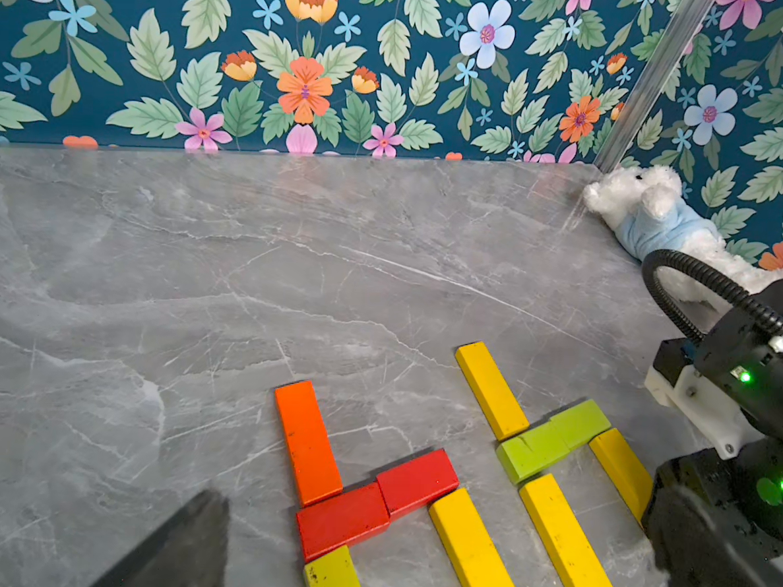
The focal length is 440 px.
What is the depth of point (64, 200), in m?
0.439
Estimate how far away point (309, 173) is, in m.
0.586
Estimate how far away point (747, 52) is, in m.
0.675
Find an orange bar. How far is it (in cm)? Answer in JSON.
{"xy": [316, 475], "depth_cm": 32.1}
